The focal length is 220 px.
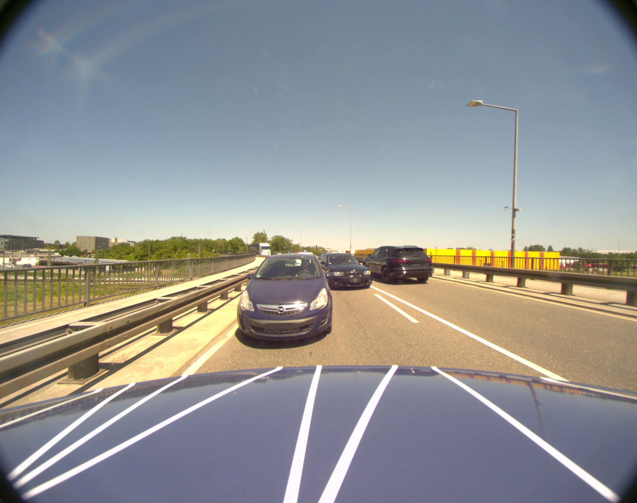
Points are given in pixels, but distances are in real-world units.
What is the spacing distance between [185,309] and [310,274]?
2.77 metres

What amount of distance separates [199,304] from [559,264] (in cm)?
1304

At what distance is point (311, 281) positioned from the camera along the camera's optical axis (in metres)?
5.47

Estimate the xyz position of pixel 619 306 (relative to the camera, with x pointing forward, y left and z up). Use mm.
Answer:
(5727, -7672, -1336)

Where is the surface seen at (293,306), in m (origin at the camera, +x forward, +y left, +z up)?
(3.48, 0.40, -0.82)

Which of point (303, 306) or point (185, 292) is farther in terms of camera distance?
point (185, 292)

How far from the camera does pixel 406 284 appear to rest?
10.3 metres

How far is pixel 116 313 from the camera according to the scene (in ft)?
17.6

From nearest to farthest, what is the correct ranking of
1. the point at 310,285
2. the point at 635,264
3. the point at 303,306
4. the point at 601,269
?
1. the point at 303,306
2. the point at 310,285
3. the point at 635,264
4. the point at 601,269

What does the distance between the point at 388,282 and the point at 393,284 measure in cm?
37

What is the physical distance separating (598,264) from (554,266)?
4.40 ft

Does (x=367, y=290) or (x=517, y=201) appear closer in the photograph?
(x=367, y=290)

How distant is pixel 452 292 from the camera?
8386 mm

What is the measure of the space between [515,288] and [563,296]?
189 centimetres

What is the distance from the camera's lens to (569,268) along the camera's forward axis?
8.60 metres

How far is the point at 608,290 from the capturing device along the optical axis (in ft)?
17.6

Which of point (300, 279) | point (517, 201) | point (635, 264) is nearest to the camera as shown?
point (300, 279)

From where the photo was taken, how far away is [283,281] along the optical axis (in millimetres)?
5731

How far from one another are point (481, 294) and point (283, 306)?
7637 millimetres

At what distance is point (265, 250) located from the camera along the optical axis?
6262 cm

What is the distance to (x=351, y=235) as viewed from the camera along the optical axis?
36.6 meters

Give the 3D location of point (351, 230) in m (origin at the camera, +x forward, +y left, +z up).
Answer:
(36.78, -5.27, 3.86)

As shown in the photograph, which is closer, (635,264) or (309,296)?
(309,296)
